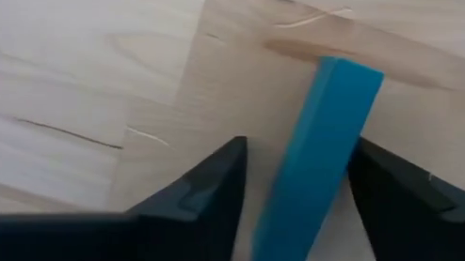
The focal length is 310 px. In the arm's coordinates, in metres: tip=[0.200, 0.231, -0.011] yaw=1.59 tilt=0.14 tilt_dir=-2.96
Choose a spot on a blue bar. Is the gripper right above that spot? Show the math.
Blue bar: pixel (322, 154)
Spot straight below the gripper: (301, 148)
Gap right in the image ~ 0.004 m
Gap up in the image ~ 0.007 m
Image right, in the arm's axes = (cos(yaw), sin(yaw)) = (cos(1.59), sin(1.59)) = (-0.019, 1.000)
Image up, in the arm's axes = (-sin(yaw), cos(yaw)) = (-1.000, -0.019)
Move = gap right * image right + gap up * image up = 0.004 * (-0.019, 1.000) + 0.007 * (-1.000, -0.019) = (-0.007, 0.004) m
Goal = tip + move = (0.200, 0.231) + (-0.007, 0.004) = (0.193, 0.235) m
Distance to move = sqrt((-0.007)**2 + 0.004**2) = 0.008 m
Lined up (within 0.02 m)? 0.008 < 0.02, so yes
